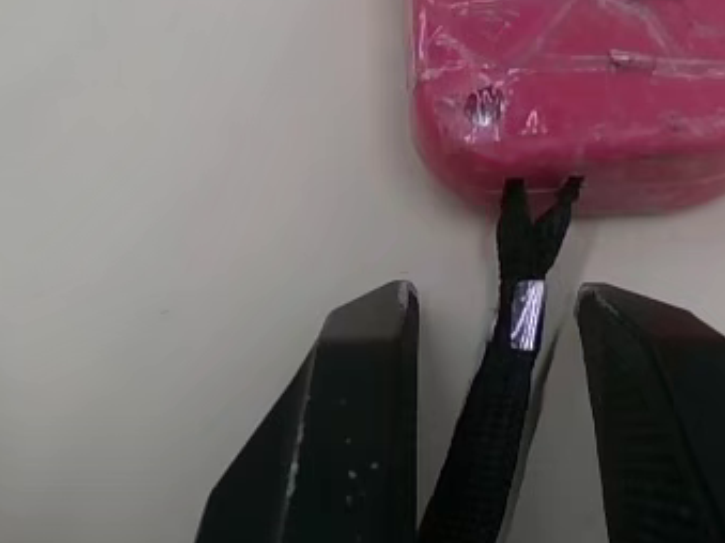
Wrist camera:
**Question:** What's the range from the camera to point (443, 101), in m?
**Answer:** 0.10

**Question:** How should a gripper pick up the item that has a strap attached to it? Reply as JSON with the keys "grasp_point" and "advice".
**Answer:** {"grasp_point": "the strap, close to where it joins the item", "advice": "Center the strap between the jaws, close them firmly, and lift slowly so the item does not swing."}

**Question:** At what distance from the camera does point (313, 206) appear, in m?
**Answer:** 0.11

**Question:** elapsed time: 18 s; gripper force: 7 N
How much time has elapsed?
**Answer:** 18 s

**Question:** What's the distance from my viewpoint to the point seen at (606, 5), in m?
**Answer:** 0.10

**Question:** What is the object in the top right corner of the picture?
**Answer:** It is a pink, glossy object with rounded corners that seems to be covered in clear tape or plastic.

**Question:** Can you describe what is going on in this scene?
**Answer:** Two dark gripper jaws point toward a pink, rounded object resting on a plain, pale surface. A black strap runs from the object down between the open jaws, with a small shiny band around it.

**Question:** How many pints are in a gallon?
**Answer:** 8 pints

